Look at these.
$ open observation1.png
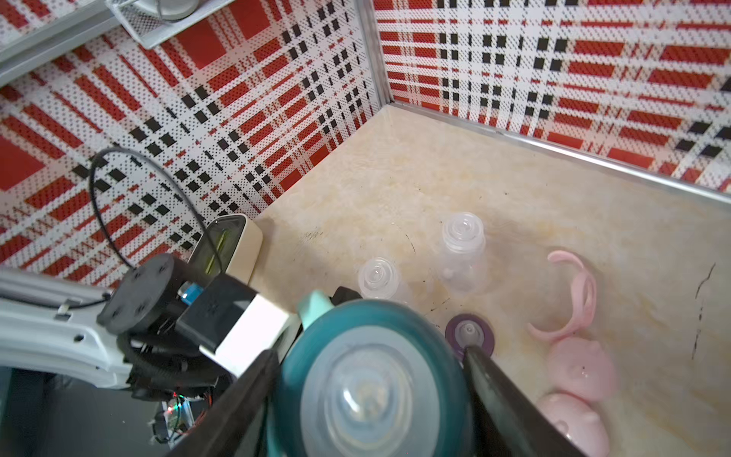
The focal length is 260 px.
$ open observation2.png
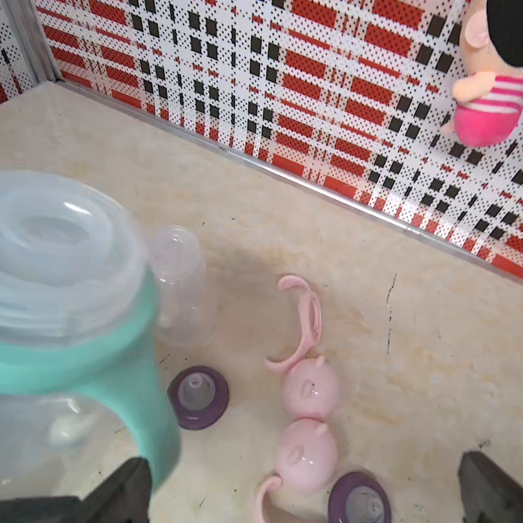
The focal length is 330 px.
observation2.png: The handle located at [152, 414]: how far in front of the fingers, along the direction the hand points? The handle located at [152, 414] is 19 millimeters ahead.
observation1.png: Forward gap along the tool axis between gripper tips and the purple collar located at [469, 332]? Around 210 millimeters forward.
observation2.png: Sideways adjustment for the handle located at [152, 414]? 50 millimeters to the left, roughly.
